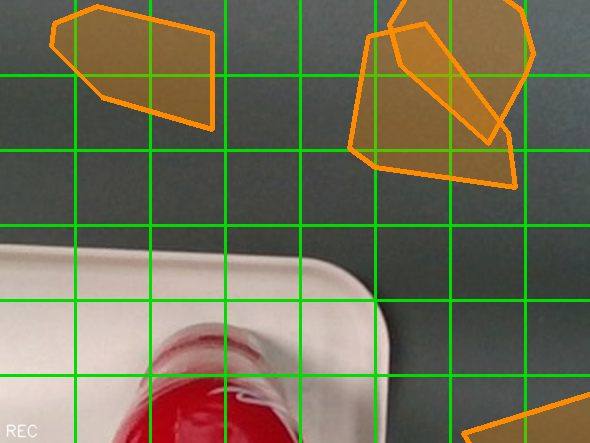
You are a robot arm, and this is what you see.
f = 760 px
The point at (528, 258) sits 30.7 cm from the camera.
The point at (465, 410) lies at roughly 29.7 cm from the camera.
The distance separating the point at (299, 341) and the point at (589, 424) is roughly 11.8 cm.
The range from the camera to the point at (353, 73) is 31.2 cm.
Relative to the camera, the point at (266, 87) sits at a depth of 30.9 cm.
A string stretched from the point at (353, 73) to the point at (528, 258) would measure 10.1 cm.
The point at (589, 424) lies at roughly 29.9 cm from the camera.
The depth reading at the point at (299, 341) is 29.4 cm.
